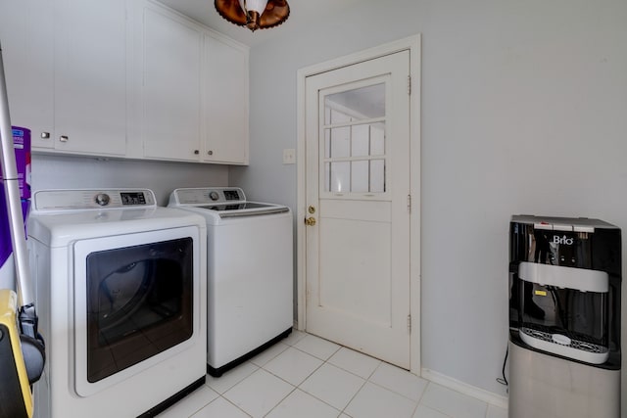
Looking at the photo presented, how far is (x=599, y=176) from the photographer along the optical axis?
1.30m

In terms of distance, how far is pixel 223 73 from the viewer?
7.80 ft

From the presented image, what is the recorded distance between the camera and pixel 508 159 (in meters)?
1.50

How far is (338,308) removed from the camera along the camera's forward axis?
217 cm

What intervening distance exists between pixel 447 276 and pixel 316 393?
3.29 ft

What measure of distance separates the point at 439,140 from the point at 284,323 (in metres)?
1.65

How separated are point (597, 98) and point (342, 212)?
1.43 meters

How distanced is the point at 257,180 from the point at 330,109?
2.94ft

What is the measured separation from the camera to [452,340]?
1700mm

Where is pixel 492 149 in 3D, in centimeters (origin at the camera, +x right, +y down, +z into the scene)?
(94, -31, 154)

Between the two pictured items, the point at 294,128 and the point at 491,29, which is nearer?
the point at 491,29

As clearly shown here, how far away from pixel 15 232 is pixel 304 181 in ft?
5.54

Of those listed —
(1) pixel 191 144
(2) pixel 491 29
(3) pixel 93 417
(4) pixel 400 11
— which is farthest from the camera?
(1) pixel 191 144

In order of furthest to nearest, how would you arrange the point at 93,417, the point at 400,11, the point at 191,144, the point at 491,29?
the point at 191,144 → the point at 400,11 → the point at 491,29 → the point at 93,417

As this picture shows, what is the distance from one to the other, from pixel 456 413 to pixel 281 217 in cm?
152

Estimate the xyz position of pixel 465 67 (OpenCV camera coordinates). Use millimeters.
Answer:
(833, -777, 1601)

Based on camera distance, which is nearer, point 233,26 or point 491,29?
point 491,29

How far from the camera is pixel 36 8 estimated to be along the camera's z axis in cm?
148

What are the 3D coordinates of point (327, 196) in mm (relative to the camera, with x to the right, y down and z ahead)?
(106, -95, 2189)

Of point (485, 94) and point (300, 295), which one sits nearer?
point (485, 94)

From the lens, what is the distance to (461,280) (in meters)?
1.66

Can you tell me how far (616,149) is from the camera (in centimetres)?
126

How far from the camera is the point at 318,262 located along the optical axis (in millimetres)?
2266
